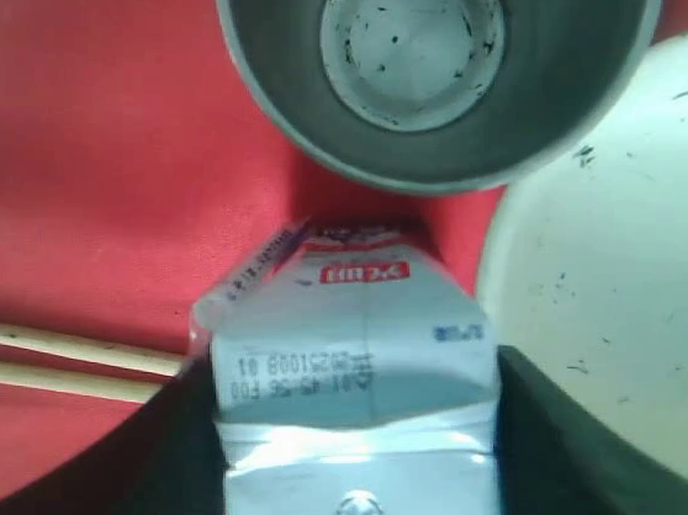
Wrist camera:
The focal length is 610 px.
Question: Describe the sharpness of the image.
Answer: Soft and somewhat blurry

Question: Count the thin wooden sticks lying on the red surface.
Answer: There are two thin wooden sticks.

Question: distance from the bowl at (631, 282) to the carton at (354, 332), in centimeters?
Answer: Roughly 12.7 cm.

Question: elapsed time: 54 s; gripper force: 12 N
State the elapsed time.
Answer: The elapsed time is 54 s.

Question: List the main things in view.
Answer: Grey cup or bowl, pale round dish, printed package, two wooden sticks, dark gripper fingers, red surface

